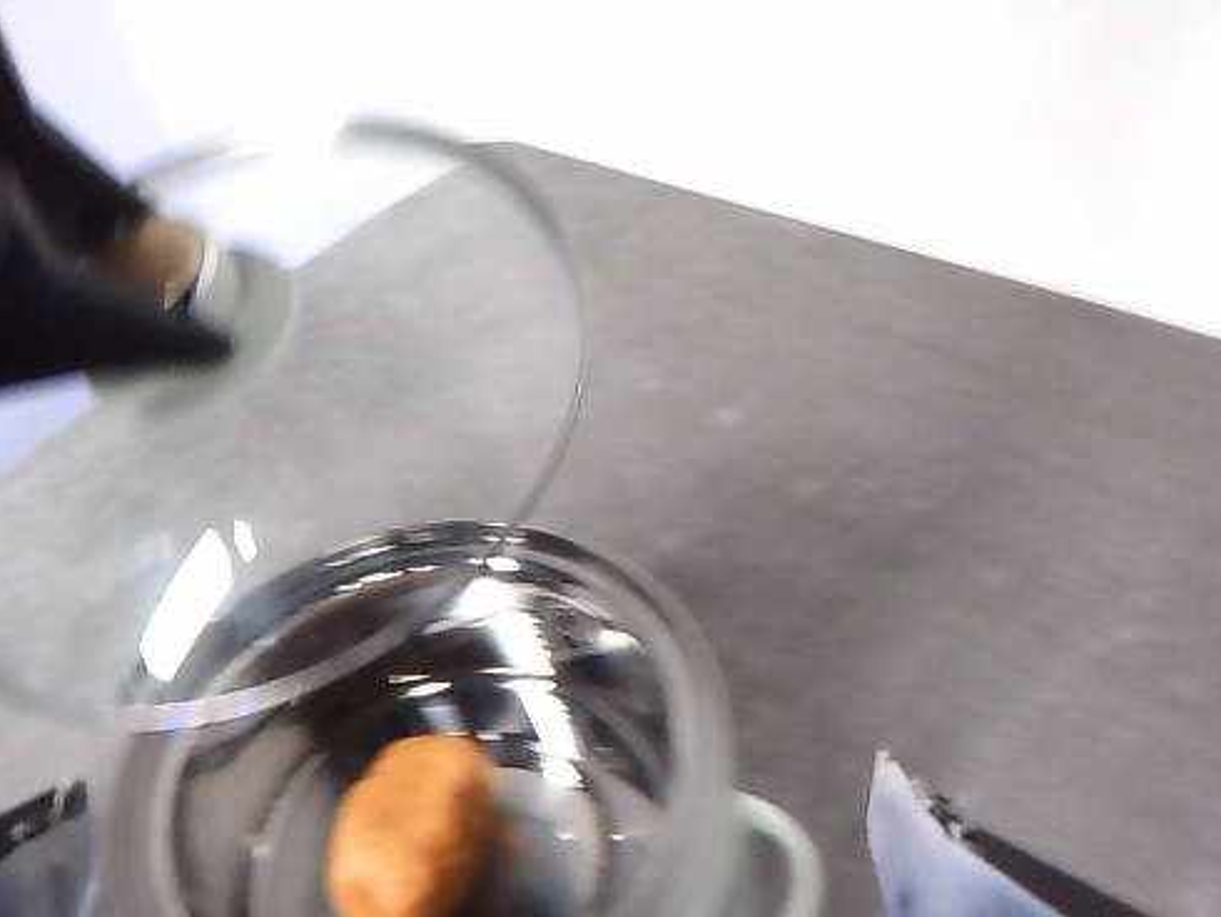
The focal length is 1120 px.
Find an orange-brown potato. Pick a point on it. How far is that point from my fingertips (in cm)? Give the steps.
Where the fingertips would meet: at (492, 811), depth ≈ 13.4 cm
Orange-brown potato: at (414, 823), depth ≈ 43.4 cm
Forward = object depth - fingertip depth = 43.4 - 13.4 = 30.0 cm
Right of the fingertips ≈ -3.0 cm
Down from the fingertips ≈ 6.3 cm
Straight-line distance = sqrt(forward^2 + right^2 + down^2) = sqrt(30.0^2 + (-3.0)^2 + 6.3^2) = 30.8 cm
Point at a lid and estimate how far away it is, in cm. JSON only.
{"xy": [93, 541], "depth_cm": 76.2}
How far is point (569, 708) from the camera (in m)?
0.503
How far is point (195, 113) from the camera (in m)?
1.410
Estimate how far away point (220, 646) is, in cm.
47.8
